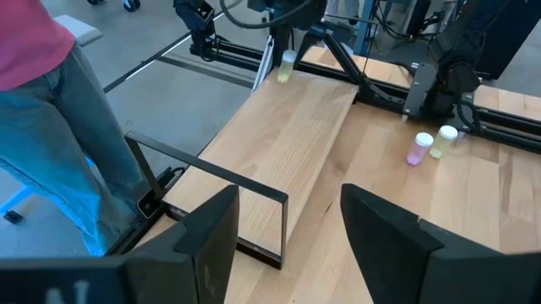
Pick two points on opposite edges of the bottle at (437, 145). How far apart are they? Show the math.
True size ≈ 6.5 cm
Opposite edges: (430, 156), (452, 127)
Size in pixels = √((452 − 430)² + (156 − 127)²) = 36 px
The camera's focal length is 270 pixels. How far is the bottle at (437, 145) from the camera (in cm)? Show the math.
Distance from the camera = focal length × true size / size in pixels = 270 × 6.5 / 36 = 48.8 cm
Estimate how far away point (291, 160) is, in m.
0.454
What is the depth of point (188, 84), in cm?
220.5
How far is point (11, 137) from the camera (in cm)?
67.3
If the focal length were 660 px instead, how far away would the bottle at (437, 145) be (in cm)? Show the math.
Distance from the camera = focal length × true size / size in pixels = 660 × 6.5 / 36 = 119.2 cm
